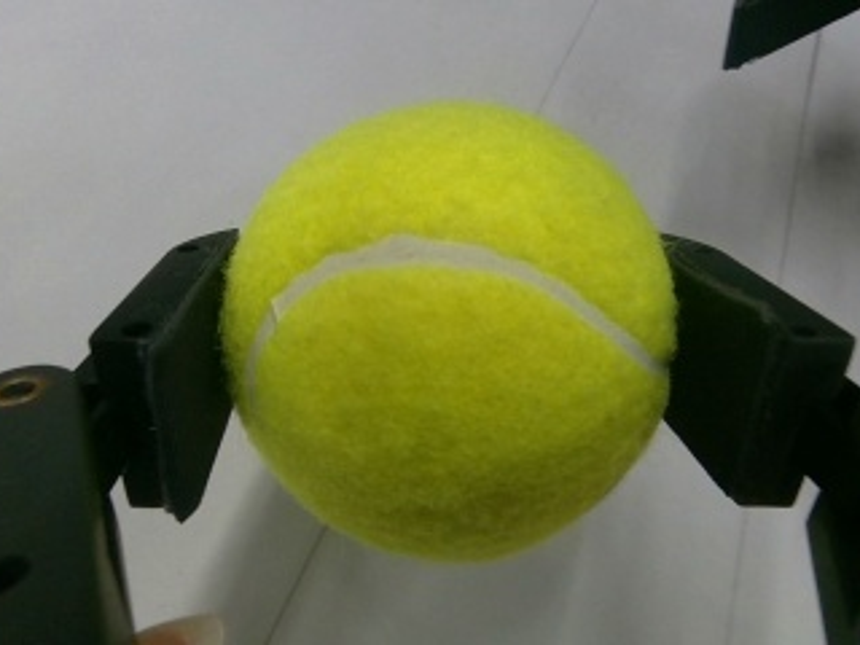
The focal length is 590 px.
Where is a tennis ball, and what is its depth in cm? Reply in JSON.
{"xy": [450, 305], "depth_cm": 5.5}
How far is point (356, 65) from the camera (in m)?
0.20
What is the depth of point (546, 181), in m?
0.06
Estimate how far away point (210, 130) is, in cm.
17.7
